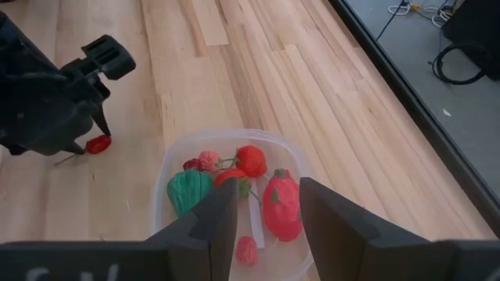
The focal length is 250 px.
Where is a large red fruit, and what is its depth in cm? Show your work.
Location: (251, 158)
Edge pixels: (251, 145), (251, 176)
Size in the image = 176 - 145 = 31 px
Actual size ≈ 3.7 cm
Distance = focal length * actual size / size in the image = 250 * 3.7 / 31 = 29.8 cm
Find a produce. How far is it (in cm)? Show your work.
Location: (190, 186)
Edge pixels: (171, 201), (205, 173)
Size in the image = sqrt((205 - 171)^2 + (201 - 173)^2) = 44 px
Actual size ≈ 4.5 cm
Distance = focal length * actual size / size in the image = 250 * 4.5 / 44 = 25.6 cm
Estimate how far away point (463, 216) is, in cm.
33.7
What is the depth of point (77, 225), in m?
0.271
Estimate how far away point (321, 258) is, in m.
0.083
